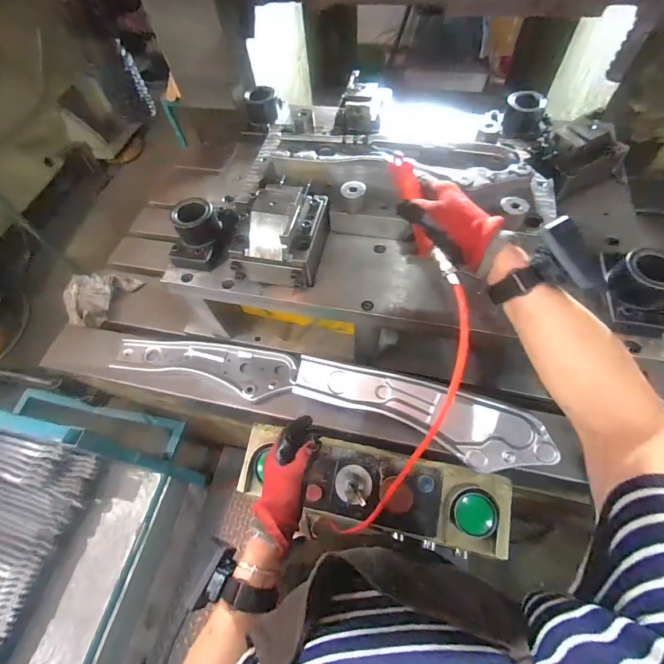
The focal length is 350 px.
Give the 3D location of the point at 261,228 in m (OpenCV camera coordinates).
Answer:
(-0.109, -0.159, 0.531)

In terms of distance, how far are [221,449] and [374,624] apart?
4.191ft

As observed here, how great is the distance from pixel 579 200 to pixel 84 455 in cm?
137.5

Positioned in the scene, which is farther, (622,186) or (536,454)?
(622,186)

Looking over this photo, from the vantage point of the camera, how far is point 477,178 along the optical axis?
57.2 cm

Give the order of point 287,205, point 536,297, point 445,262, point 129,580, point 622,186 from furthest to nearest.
point 129,580, point 622,186, point 287,205, point 445,262, point 536,297

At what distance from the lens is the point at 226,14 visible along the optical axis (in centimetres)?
28.4

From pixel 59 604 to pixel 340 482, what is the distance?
2.996 ft

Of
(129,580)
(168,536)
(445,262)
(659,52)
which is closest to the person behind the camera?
(445,262)

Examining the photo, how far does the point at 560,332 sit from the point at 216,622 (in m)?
0.47

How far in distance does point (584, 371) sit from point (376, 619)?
0.29 metres

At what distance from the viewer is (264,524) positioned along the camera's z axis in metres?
0.42

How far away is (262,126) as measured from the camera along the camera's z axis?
77.3 centimetres

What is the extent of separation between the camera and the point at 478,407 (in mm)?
563

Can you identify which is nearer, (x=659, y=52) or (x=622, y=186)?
(x=622, y=186)

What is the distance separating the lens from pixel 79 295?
0.82 meters

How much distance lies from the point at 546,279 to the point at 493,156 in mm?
367

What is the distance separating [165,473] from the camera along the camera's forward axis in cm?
106.6

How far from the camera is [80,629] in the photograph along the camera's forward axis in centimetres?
89.2

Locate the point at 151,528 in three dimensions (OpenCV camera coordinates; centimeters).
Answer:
(-53.1, 57.7, 101.6)

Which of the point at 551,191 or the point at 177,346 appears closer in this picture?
the point at 551,191

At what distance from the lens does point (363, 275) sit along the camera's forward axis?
0.63 m

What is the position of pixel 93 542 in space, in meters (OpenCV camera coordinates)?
(-0.687, 0.607, 0.995)
